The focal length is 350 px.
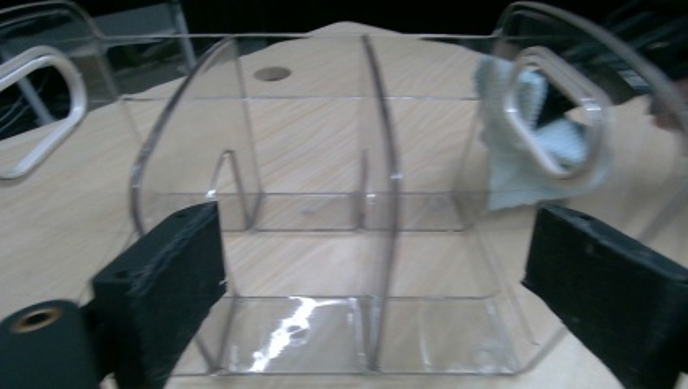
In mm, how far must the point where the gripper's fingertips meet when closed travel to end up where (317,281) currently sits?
126

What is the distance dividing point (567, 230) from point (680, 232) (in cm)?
26.2

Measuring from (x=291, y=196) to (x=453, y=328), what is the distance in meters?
0.155

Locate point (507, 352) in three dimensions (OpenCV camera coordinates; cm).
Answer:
(8.9, 8.7, 19.2)

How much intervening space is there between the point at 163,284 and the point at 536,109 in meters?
0.205

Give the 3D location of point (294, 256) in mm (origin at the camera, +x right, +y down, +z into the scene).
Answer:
(-34, 43, 242)

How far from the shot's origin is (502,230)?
25.8 cm

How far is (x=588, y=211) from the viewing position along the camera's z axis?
272 millimetres

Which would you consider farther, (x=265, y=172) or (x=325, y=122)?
(x=325, y=122)

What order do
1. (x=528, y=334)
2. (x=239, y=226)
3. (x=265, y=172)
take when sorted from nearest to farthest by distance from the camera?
(x=528, y=334), (x=239, y=226), (x=265, y=172)

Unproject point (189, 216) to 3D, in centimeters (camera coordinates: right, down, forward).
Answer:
(-3.7, 0.5, 8.4)

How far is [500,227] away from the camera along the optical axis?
0.856 feet

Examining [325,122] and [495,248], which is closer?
[495,248]

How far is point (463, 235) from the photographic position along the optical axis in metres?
0.255

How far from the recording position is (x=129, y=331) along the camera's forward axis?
0.060m

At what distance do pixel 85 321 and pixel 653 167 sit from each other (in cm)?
41.0

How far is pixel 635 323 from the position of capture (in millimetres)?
66

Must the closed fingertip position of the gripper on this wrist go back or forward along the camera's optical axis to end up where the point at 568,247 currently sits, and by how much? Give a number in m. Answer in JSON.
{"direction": "back", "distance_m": 0.033}

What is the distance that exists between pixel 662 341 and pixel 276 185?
10.42 inches

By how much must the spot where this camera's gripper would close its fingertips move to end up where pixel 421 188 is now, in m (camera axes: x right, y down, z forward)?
(0.054, -0.012, 0.180)

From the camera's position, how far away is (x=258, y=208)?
27.7 cm

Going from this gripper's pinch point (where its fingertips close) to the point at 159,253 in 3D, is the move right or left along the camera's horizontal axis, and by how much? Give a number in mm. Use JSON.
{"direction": "left", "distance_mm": 45}

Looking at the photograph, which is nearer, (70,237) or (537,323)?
(537,323)

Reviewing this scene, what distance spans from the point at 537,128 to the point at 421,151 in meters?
0.135

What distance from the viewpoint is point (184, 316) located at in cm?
7.4

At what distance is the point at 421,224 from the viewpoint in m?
0.263

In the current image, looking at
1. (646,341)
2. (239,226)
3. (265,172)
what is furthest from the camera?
(265,172)
